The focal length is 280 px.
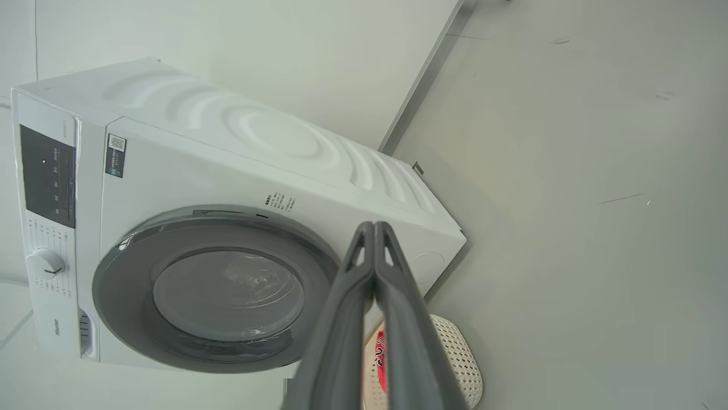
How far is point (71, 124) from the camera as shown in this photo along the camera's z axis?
0.357 metres

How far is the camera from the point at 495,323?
0.534 meters

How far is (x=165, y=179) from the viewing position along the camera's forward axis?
42.4cm

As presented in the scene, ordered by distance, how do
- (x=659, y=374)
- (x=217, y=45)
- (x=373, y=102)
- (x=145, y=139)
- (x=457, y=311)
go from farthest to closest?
(x=373, y=102) > (x=217, y=45) > (x=457, y=311) > (x=145, y=139) > (x=659, y=374)

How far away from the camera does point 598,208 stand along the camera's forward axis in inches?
17.27

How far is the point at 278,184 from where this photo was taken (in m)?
0.462

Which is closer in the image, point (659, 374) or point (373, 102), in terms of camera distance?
point (659, 374)

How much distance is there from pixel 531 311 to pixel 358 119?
2.579ft

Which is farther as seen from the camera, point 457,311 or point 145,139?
point 457,311

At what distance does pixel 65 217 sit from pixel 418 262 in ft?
2.034

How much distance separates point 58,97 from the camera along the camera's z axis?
0.360m

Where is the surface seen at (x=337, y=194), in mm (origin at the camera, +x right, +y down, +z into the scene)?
(-48, -59, 505)

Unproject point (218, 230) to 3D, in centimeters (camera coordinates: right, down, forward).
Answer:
(-23.8, 0.5, 45.3)

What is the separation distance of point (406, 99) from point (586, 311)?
32.57 inches

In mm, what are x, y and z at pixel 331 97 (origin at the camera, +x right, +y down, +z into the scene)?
(-107, -429, 918)

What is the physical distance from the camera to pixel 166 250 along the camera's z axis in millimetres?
457

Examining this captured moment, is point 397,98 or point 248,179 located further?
point 397,98

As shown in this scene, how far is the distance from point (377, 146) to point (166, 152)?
748 mm

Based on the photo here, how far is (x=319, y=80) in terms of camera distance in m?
0.881

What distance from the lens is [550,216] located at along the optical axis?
50.6cm

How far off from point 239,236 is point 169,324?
0.313m

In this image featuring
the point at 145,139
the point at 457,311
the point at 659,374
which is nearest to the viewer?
the point at 659,374

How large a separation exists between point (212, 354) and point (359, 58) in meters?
0.922
